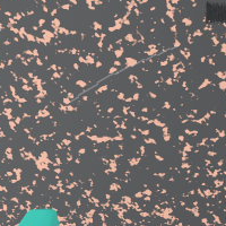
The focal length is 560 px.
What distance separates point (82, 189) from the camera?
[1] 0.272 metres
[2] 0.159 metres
2

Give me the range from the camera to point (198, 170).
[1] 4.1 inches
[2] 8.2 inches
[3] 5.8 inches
3

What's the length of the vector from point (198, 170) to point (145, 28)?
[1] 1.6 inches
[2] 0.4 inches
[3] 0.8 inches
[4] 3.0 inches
1

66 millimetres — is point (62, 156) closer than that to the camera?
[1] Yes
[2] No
2

